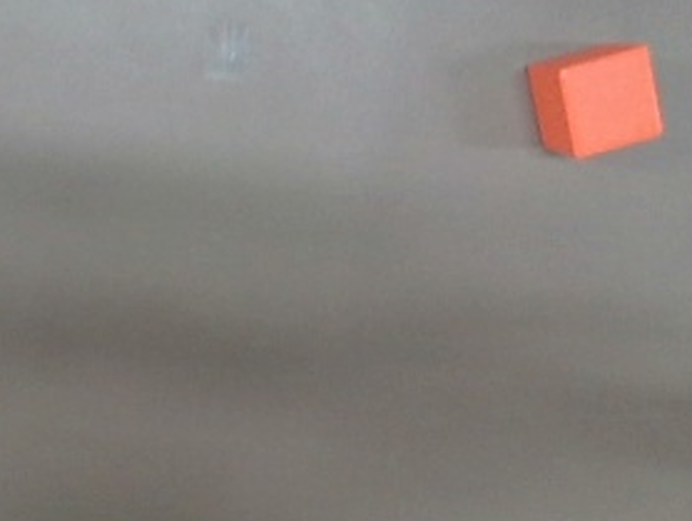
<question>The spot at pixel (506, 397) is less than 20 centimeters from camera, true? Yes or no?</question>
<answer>no</answer>
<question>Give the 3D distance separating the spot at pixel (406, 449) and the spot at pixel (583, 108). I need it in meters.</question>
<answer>~0.230 meters</answer>
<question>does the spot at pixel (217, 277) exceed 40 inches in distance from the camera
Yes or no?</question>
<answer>no</answer>
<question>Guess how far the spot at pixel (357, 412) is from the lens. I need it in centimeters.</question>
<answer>~59.6 centimeters</answer>
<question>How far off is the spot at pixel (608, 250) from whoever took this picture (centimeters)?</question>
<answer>~60.1 centimeters</answer>
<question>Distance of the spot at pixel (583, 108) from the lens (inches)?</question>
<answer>~20.7 inches</answer>
